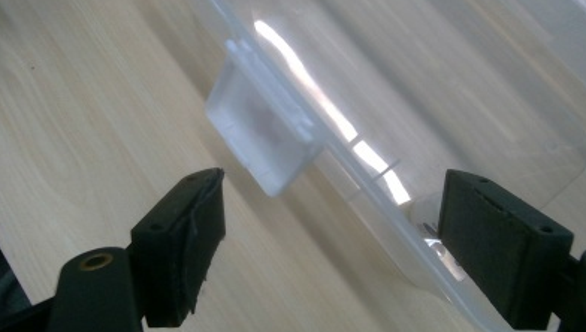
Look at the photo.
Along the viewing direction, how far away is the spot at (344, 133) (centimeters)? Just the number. 24.1
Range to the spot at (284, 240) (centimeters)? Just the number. 22.8
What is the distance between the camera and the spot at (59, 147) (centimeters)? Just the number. 24.6
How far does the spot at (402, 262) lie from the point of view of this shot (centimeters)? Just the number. 22.3
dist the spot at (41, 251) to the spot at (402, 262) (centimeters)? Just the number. 25.3
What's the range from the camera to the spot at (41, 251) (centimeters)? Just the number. 23.1
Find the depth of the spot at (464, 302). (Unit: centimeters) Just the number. 21.7
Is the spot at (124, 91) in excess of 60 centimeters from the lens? No.
